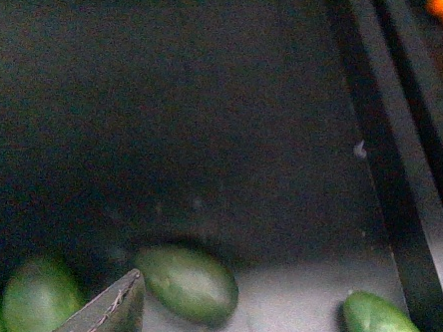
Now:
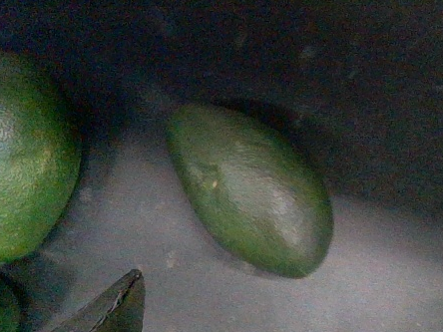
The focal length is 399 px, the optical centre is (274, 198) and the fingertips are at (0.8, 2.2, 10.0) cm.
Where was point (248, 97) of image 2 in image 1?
[173, 235]
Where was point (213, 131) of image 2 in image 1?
[160, 257]
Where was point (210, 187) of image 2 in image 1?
[166, 286]
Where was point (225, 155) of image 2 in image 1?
[169, 266]
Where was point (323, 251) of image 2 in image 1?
[236, 301]
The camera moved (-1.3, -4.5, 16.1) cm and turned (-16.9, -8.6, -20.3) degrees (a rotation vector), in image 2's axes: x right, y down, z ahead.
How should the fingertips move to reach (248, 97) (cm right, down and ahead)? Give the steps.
Match in image 1: (173, 235)
Lens distortion: small
With the camera's turn undone = (173, 235) rotated by (16.9, 8.6, 20.3) degrees = (247, 92)
Parallax in y = 92 - 97 = -5 px, too small to triangulate
Estimated depth ≈ 21.4 cm
Right of the camera = (x - centre x) * depth / focal length = (248 - 274) * 21.4 / 399 = -1.4 cm
Down from the camera = (y - centre y) * depth / focal length = (97 - 198) * 21.4 / 399 = -5.4 cm
From the fingertips = (right, down, depth) - fingertips = (-1.4, -5.4, 21.4) - (0.8, 2.2, 10.0) = (-2.2, -7.6, 11.4) cm
Between the fingers? no
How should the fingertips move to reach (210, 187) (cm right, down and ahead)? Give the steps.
Match in image 1: (166, 286)
Lens distortion: small
With the camera's turn undone = (166, 286) rotated by (16.9, 8.6, 20.3) degrees = (226, 137)
Parallax in y = 137 - 187 = -50 px
Pixels from centre = 137 - 198 = -61 px
Depth = (focal length * move down - pixels from centre * move ahead) / parallax = (399 * (-4.5) - (-61) * 16.1) / (-50) = (-1795.5 - (-982.1)) / (-50) = -813.4 / (-50) = 16.3 cm
Right of the camera = (x - centre x) * depth / focal length = (210 - 274) * 16.3 / 399 = -2.6 cm
Down from the camera = (y - centre y) * depth / focal length = (187 - 198) * 16.3 / 399 = -0.4 cm
From the fingertips = (right, down, depth) - fingertips = (-2.6, -0.4, 16.3) - (0.8, 2.2, 10.0) = (-3.4, -2.6, 6.3) cm
Between the fingers? no
